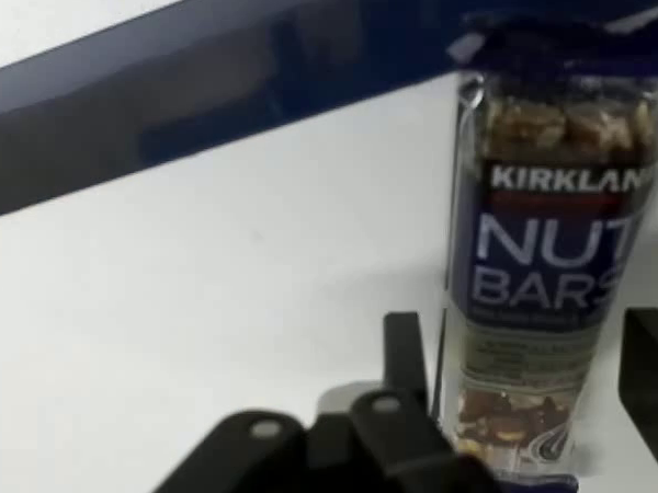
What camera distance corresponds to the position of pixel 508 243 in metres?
0.151

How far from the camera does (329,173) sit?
0.533 feet

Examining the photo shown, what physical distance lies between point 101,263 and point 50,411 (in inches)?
2.54

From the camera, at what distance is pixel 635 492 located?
0.248 metres

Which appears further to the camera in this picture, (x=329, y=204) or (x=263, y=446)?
(x=329, y=204)

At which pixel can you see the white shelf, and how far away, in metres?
[109, 348], 0.204 metres

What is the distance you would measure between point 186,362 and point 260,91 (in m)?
0.079

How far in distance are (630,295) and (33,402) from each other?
15.9 cm

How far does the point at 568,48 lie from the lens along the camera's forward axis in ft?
0.426

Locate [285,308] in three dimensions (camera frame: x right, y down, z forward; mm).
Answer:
(-10, 15, 191)

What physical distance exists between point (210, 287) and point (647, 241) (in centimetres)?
9.9

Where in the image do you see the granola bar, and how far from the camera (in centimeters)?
(547, 250), 15.1 centimeters

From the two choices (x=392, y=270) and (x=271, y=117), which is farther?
(x=392, y=270)

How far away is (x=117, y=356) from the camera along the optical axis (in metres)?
0.206

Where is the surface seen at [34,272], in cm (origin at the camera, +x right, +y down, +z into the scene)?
(-6.6, 0.6, 18.5)

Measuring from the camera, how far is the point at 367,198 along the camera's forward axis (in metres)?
0.167

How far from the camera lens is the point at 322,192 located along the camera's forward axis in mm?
166

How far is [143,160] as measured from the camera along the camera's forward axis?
165 millimetres

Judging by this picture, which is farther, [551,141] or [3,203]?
[3,203]
